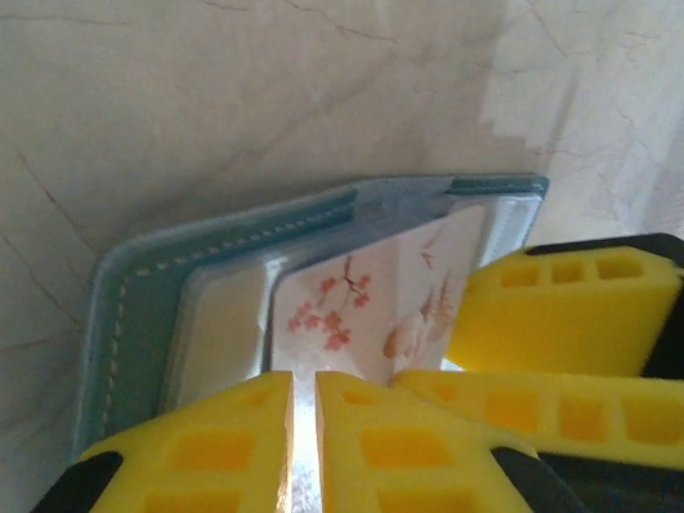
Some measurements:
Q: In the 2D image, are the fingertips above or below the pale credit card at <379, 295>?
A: below
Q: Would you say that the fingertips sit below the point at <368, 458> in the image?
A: no
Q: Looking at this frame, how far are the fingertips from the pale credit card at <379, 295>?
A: 2.6cm
